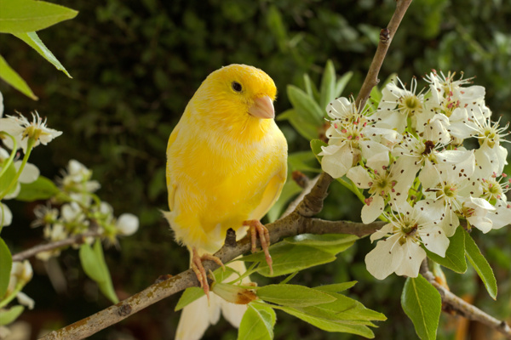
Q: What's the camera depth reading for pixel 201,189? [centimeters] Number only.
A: 39.8
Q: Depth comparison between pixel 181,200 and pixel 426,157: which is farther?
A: pixel 181,200
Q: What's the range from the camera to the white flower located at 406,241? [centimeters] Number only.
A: 33.4
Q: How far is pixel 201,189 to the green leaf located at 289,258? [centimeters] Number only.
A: 6.3
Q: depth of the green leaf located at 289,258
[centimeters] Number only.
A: 37.0
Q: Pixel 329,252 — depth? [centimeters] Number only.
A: 36.7
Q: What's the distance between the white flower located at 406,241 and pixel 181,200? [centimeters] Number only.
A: 13.5
